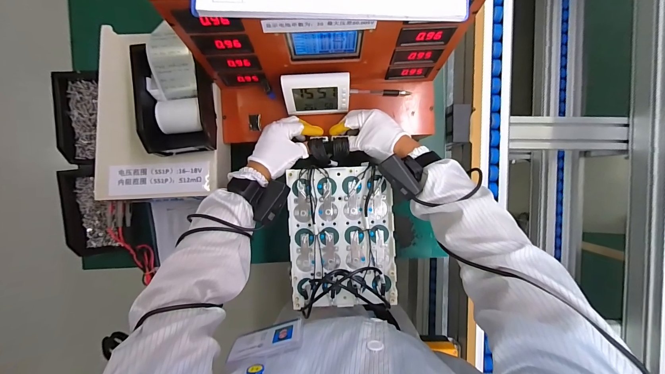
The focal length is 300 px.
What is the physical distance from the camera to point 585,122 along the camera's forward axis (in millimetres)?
831

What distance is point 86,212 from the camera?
60.8 centimetres

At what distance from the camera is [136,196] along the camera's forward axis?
537mm

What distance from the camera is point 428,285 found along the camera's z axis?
3.298 feet

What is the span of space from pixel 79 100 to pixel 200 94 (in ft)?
1.006

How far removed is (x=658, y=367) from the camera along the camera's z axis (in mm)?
677

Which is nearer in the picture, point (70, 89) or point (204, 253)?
point (204, 253)

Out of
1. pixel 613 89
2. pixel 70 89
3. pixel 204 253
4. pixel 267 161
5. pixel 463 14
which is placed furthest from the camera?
pixel 613 89

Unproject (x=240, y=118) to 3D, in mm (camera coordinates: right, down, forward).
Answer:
(-182, -137, 600)

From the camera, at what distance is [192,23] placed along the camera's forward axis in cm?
39.3

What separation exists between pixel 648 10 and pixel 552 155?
1.426 feet

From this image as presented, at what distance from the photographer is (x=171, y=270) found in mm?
374

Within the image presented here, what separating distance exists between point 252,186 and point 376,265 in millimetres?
243

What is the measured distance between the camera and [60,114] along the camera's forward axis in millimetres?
580

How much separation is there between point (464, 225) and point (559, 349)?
0.526 ft

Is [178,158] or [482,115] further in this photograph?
[482,115]

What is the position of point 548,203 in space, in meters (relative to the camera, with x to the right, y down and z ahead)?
(0.726, 0.055, 1.016)

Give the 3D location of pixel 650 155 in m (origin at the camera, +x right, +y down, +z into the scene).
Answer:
(0.726, -0.073, 0.692)

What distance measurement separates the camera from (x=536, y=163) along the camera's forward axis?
42.32 inches

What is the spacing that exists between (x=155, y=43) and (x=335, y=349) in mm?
517

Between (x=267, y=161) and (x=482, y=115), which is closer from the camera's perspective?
(x=267, y=161)

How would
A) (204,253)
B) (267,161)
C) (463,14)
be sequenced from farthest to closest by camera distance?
(267,161) → (204,253) → (463,14)

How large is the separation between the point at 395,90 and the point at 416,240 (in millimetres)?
319
